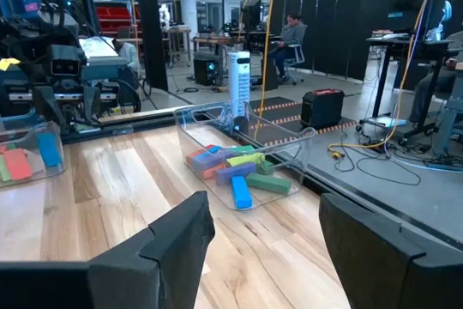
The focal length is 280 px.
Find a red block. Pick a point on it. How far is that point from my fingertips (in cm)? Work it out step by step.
Where the fingertips would meet: pixel (268, 202), depth ≈ 10.9 cm
Red block: pixel (19, 167), depth ≈ 50.0 cm
Forward = object depth - fingertip depth = 50.0 - 10.9 = 39.1 cm
Right of the fingertips ≈ -41.5 cm
Down from the fingertips ≈ 0.5 cm
Straight-line distance = √(forward² + right² + down²) = √(39.1² + (-41.5)² + 0.5²) = 57.0 cm
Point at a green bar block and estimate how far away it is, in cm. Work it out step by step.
Location: (267, 183)
Edge pixels: (246, 178), (289, 187)
Size in the image = √((289 - 246)² + (187 - 178)²) = 44 px
True size ≈ 7.8 cm
Depth = focal length × true size / size in the image = 280 × 7.8 / 44 = 49.6 cm
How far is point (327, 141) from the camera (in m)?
3.18
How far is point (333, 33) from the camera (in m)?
4.99
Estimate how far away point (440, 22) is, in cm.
263.9
